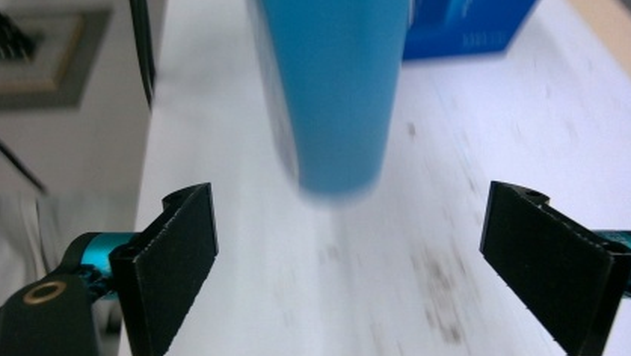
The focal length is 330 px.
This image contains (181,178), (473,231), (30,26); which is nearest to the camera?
(473,231)

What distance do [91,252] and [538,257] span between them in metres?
0.101

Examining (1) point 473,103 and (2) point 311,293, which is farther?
(1) point 473,103

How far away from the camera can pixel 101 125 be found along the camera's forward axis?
3.831 ft

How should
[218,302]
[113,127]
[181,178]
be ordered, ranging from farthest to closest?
1. [113,127]
2. [181,178]
3. [218,302]

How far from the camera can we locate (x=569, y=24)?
0.389 meters

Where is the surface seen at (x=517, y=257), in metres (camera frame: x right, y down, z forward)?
(0.053, 0.021, 0.086)

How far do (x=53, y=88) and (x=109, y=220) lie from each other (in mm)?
1220

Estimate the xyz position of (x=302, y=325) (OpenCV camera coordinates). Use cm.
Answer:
(-0.9, 10.6, 23.6)

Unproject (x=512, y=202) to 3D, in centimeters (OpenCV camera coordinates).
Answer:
(5.3, 0.7, 8.7)

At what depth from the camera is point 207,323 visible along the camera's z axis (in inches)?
9.35

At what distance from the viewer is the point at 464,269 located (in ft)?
0.831

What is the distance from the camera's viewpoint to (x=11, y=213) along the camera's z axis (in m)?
0.372

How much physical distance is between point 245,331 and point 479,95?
31.1 cm

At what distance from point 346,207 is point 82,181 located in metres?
1.102

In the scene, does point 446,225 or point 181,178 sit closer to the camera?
point 446,225

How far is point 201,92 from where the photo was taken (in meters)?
0.346

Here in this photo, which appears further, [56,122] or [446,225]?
[56,122]

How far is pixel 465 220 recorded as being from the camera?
27.3 cm

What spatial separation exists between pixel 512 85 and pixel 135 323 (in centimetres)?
39.2

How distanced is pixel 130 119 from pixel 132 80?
20.5 cm

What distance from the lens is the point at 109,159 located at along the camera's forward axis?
3.597 ft

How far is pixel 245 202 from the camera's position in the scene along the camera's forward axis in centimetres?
28.4
